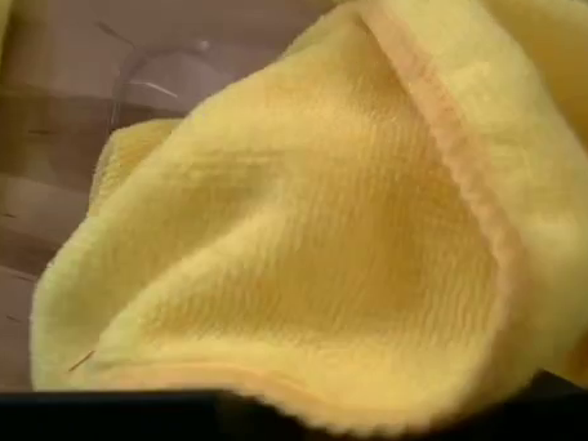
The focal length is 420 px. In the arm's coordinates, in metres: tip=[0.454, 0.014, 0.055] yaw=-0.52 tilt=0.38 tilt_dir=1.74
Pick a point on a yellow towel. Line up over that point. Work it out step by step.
Yellow towel: at (413, 226)
Going straight down, the gripper lands at: (353, 303)
Gap right in the picture ≈ 0.015 m
Gap up in the picture ≈ 0.022 m
Picture right, in the arm's axes = (cos(yaw), sin(yaw)) = (cos(-0.52), sin(-0.52)) = (0.868, -0.497)
Picture up, in the arm's axes = (-sin(yaw), cos(yaw)) = (0.497, 0.868)
Move = gap right · picture right + gap up · picture up = 0.015 · (0.868, -0.497) + 0.022 · (0.497, 0.868) = (0.024, 0.012) m
Target = tip + move = (0.454, 0.014) + (0.024, 0.012) = (0.478, 0.026) m
Distance to move = √(0.024² + 0.012²) = 0.027 m
Lined up to begin with (within 0.02 m)? 0.027 ≥ 0.02, so no
